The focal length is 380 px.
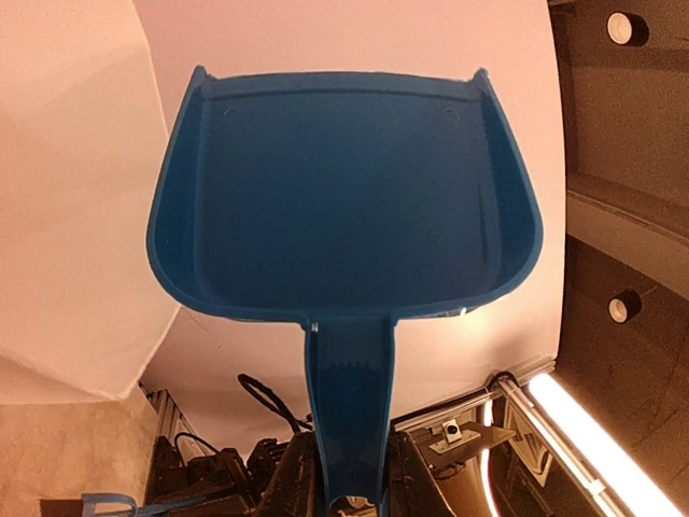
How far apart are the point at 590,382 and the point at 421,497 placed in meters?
3.987

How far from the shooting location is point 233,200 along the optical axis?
0.416ft

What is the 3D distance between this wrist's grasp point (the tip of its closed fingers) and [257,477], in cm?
26.4

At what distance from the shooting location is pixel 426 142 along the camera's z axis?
0.452 ft

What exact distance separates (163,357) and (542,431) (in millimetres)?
788

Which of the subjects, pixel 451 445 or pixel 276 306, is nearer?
pixel 276 306

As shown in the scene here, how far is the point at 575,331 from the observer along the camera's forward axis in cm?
317.8

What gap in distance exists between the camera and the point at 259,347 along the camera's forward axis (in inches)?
27.81

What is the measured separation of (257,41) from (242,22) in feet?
0.135

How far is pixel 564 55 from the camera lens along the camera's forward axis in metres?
2.332

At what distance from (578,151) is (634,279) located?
3.705ft

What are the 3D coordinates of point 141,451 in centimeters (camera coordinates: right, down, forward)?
(-33.3, 31.5, 50.5)

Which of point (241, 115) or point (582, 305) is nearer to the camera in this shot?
point (241, 115)

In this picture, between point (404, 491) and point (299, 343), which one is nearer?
point (404, 491)

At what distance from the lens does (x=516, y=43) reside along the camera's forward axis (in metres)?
0.581

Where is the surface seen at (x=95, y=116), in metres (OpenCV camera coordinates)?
(-0.150, -0.085, 0.183)

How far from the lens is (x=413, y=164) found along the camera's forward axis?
0.440 feet

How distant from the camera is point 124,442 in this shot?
0.469 meters

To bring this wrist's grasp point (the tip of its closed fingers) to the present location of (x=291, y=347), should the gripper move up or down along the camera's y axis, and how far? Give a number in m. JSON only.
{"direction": "down", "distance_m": 0.120}

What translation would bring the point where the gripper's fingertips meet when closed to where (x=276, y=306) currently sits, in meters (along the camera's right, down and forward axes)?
(-0.022, -0.036, 0.020)

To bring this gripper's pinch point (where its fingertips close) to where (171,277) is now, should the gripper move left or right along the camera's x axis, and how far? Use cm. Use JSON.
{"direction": "left", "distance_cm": 4.9}

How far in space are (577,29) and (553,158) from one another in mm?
2500

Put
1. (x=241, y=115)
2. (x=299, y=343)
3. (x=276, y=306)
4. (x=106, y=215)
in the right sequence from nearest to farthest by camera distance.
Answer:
1. (x=276, y=306)
2. (x=241, y=115)
3. (x=106, y=215)
4. (x=299, y=343)

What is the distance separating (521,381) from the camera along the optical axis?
0.841 meters

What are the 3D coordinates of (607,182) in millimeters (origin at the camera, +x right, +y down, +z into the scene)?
(2047, -597, 2444)

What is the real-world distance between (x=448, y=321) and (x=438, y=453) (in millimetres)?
332

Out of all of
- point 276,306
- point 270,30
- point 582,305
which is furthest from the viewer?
point 582,305
